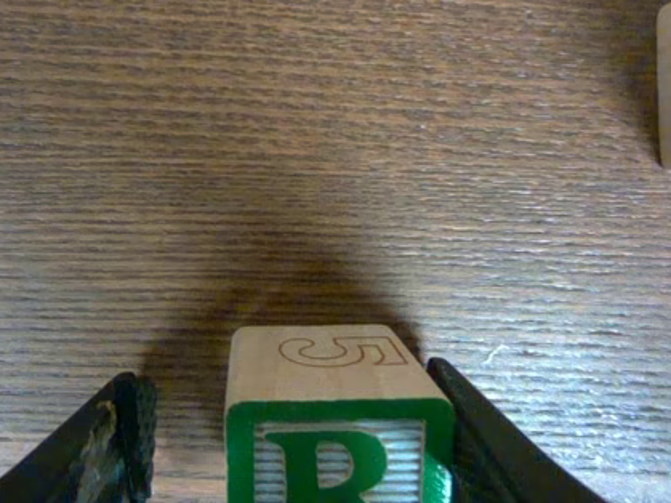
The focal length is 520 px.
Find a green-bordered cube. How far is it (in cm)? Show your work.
Position in the image: (337, 406)
Endpoints: (226, 414), (452, 414)
Span in the image = 452 - 226 = 226 px
Physical span ≈ 3.1 cm
Distance from the camera = focal length · physical span / span in the image = 520 · 3.1 / 226 = 7.1 cm
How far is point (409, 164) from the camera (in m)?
0.097
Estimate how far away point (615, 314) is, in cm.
10.1
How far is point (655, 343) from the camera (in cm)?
10.2
